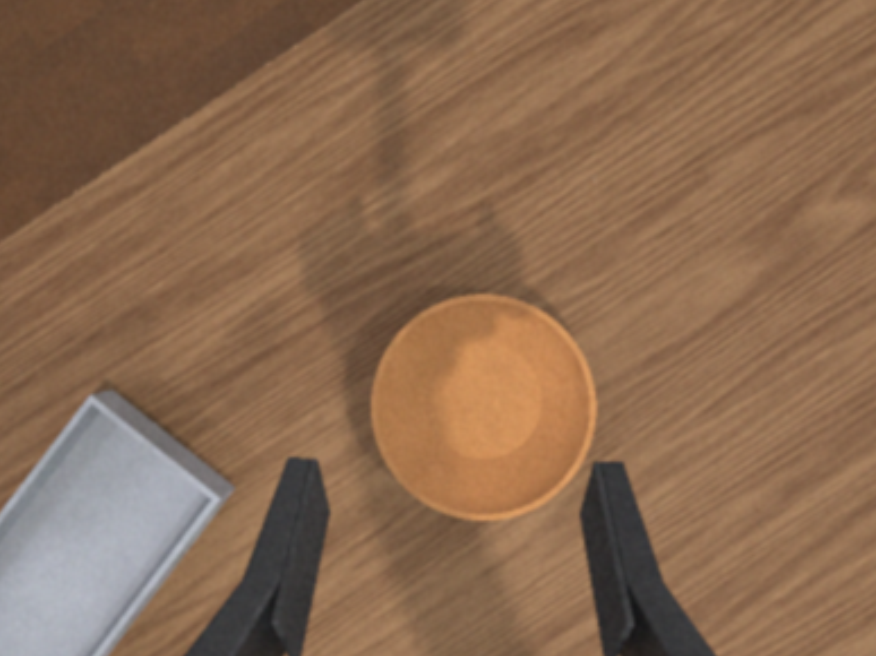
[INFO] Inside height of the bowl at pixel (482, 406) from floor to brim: 1 inch
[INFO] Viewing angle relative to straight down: 5°
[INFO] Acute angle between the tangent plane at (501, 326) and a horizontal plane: 42°
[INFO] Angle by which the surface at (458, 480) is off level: 43°
